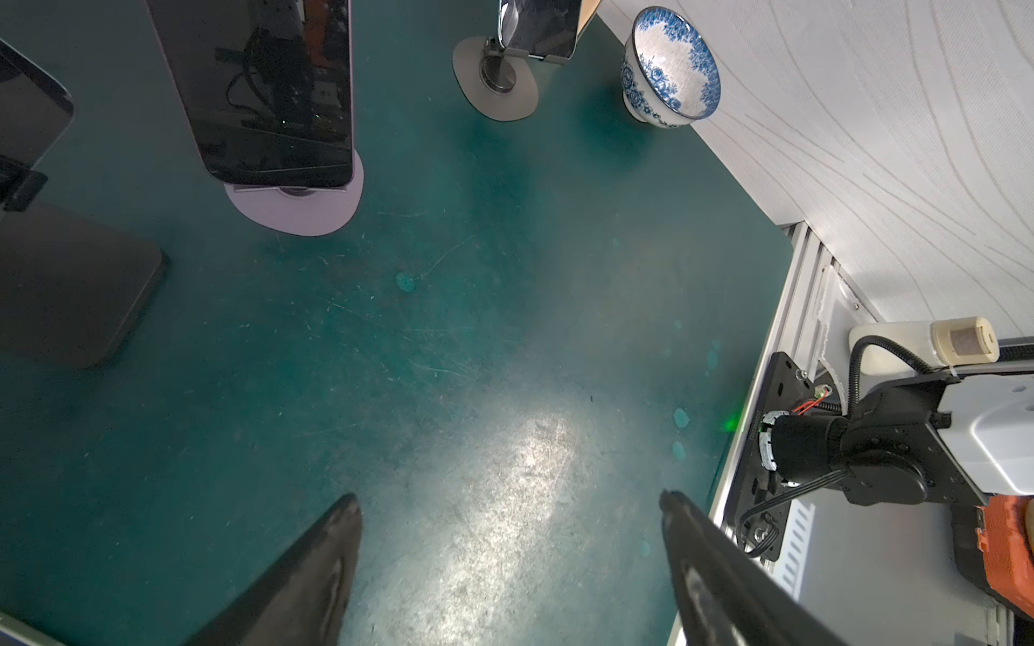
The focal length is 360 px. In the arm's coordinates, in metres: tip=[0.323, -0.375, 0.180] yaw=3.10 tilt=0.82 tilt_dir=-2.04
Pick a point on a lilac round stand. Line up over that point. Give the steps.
Lilac round stand: at (318, 211)
Going straight down, the gripper lands at: (407, 455)
Offset right in the image: about -0.071 m
Offset up in the image: about 0.153 m
Image right, in the arm's axes = (cos(yaw), sin(yaw)) = (cos(3.10), sin(3.10)) = (-0.999, 0.042)
Image up, in the arm's axes = (-sin(yaw), cos(yaw)) = (-0.042, -0.999)
Move = offset right * image right + offset up * image up = -0.071 * (-0.999, 0.042) + 0.153 * (-0.042, -0.999) = (0.065, -0.156) m
Target = tip + move = (0.323, -0.375) + (0.065, -0.156) = (0.388, -0.531) m
Length of the move = sqrt(0.065^2 + (-0.156)^2) = 0.169 m
Lined up before moving (within 0.02 m)? 0.169 >= 0.02, so no
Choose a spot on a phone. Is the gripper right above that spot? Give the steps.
Phone: at (260, 57)
Going straight down, the gripper lands at: (407, 455)
Offset right in the image: about -0.089 m
Offset up in the image: about 0.164 m
Image right, in the arm's axes = (cos(yaw), sin(yaw)) = (cos(3.10), sin(3.10)) = (-0.999, 0.042)
Image up, in the arm's axes = (-sin(yaw), cos(yaw)) = (-0.042, -0.999)
Move = offset right * image right + offset up * image up = -0.089 * (-0.999, 0.042) + 0.164 * (-0.042, -0.999) = (0.082, -0.168) m
Target = tip + move = (0.323, -0.375) + (0.082, -0.168) = (0.405, -0.543) m
Length of the move = sqrt(0.082^2 + (-0.168)^2) = 0.187 m
Lined up (within 0.02 m)? 0.187 >= 0.02, so no
